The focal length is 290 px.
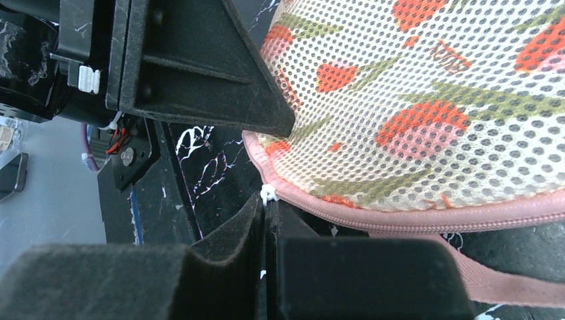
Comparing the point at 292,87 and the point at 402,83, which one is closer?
the point at 402,83

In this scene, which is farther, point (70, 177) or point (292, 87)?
point (70, 177)

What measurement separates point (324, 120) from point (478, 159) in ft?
0.21

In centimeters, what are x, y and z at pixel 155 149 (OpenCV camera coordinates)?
(-12.3, -1.4, 27.8)

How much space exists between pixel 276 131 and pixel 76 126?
40.2 cm

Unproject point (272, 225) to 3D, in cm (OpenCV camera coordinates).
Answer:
(-0.3, 2.1, 9.5)

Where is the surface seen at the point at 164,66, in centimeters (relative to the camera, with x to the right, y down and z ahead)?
(-5.0, -4.1, 12.2)

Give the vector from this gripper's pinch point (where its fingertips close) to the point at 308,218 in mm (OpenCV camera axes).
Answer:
(22, 13, 11)

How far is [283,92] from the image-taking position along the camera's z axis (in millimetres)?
150

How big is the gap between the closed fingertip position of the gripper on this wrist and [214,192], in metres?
0.09

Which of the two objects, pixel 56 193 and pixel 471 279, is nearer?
pixel 471 279

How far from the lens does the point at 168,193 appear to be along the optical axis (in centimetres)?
25.7

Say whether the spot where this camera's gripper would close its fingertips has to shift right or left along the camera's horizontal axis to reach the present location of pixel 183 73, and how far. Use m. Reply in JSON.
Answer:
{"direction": "left", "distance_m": 0.036}

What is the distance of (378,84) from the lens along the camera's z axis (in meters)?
0.12

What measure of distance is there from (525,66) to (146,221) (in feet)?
0.93

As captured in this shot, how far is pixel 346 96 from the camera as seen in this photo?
0.13m

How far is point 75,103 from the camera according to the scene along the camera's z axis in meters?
0.28

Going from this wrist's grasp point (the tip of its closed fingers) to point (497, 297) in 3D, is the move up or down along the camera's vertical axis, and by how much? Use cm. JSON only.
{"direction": "down", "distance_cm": 3.7}

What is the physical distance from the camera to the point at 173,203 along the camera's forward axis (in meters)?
0.25

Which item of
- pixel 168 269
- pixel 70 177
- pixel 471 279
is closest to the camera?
pixel 168 269

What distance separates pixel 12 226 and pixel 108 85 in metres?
0.58

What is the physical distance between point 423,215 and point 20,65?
0.30 meters

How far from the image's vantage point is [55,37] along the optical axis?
0.804 ft

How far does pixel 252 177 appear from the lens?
0.662ft

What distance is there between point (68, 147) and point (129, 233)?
0.781 ft

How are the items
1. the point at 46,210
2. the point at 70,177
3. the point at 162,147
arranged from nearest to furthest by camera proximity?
1. the point at 162,147
2. the point at 70,177
3. the point at 46,210

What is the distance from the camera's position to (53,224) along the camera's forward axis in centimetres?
39.6
